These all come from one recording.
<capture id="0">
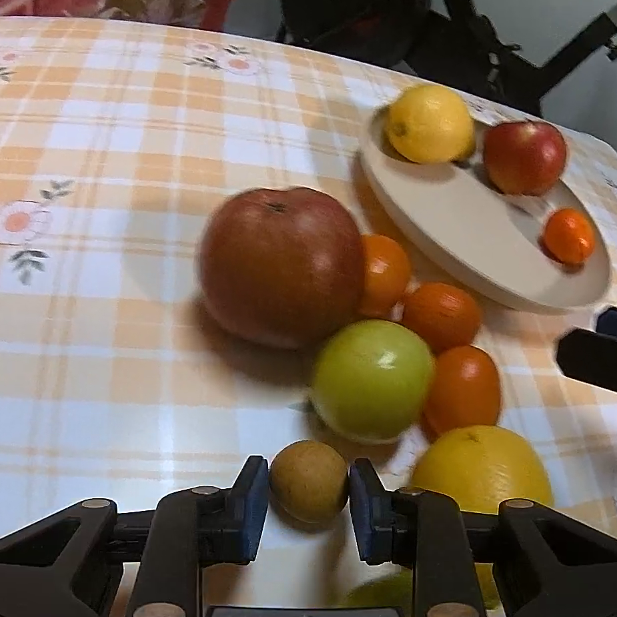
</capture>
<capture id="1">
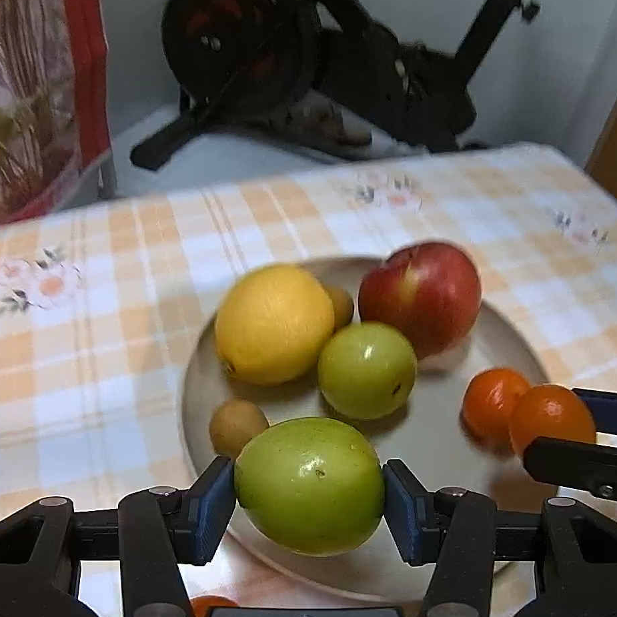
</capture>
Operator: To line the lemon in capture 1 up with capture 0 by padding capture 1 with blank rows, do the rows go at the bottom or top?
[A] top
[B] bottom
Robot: B
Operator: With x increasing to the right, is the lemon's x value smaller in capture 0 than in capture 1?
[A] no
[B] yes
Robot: A
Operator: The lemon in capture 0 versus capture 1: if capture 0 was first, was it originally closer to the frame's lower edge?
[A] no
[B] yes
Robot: A
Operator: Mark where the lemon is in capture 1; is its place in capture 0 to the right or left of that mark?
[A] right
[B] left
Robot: A
